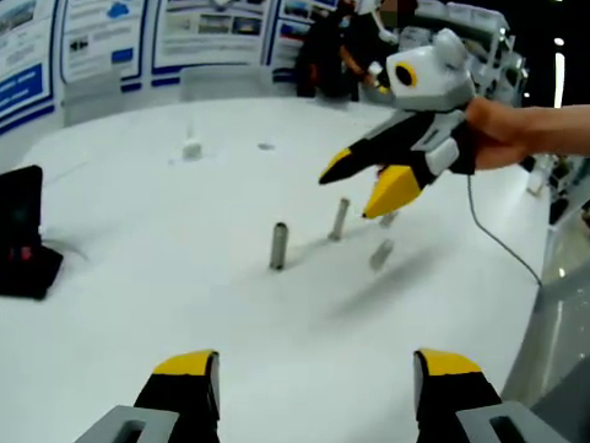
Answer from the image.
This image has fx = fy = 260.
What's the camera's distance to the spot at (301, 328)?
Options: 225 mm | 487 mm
225 mm
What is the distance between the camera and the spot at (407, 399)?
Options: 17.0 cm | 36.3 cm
17.0 cm
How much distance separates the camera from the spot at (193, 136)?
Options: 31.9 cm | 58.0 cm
58.0 cm
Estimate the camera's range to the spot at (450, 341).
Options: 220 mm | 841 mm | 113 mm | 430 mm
220 mm
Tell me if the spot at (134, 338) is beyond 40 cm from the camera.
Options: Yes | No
No
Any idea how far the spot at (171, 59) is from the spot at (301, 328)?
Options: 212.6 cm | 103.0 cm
212.6 cm
